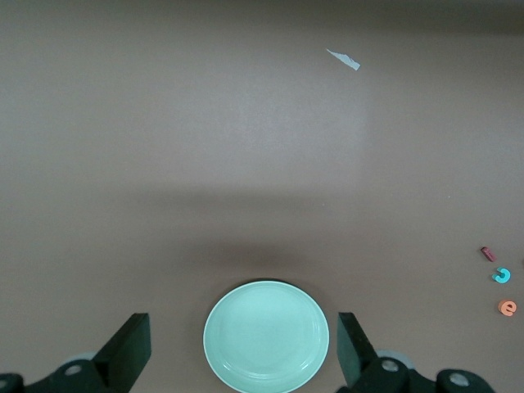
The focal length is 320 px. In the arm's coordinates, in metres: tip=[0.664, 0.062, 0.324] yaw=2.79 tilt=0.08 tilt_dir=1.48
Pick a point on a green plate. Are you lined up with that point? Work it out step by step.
Green plate: at (266, 332)
Where the gripper would land: (253, 204)
Offset right in the picture ~ 0.016 m
Offset up in the picture ~ -0.210 m
Picture right, in the arm's axes = (cos(yaw), sin(yaw)) = (cos(2.79), sin(2.79)) = (-0.939, 0.344)
Picture up, in the arm's axes = (-sin(yaw), cos(yaw)) = (-0.344, -0.939)
Move = offset right * picture right + offset up * picture up = 0.016 * (-0.939, 0.344) + (-0.210) * (-0.344, -0.939) = (0.057, 0.203) m
New position = tip + move = (0.664, 0.062) + (0.057, 0.203) = (0.721, 0.265) m
Length of the move = sqrt(0.057**2 + 0.203**2) = 0.211 m
Lined up (within 0.02 m)? 0.211 >= 0.02, so no
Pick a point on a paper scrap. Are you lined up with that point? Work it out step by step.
Paper scrap: at (341, 56)
Where the gripper would land: (253, 204)
Offset right in the picture ~ 0.133 m
Offset up in the picture ~ 0.217 m
Picture right, in the arm's axes = (cos(yaw), sin(yaw)) = (cos(2.79), sin(2.79)) = (-0.939, 0.344)
Picture up, in the arm's axes = (-sin(yaw), cos(yaw)) = (-0.344, -0.939)
Move = offset right * picture right + offset up * picture up = 0.133 * (-0.939, 0.344) + 0.217 * (-0.344, -0.939) = (-0.200, -0.158) m
New position = tip + move = (0.664, 0.062) + (-0.200, -0.158) = (0.464, -0.096) m
Length of the move = sqrt((-0.200)**2 + (-0.158)**2) = 0.255 m
Lined up (within 0.02 m)? 0.255 >= 0.02, so no
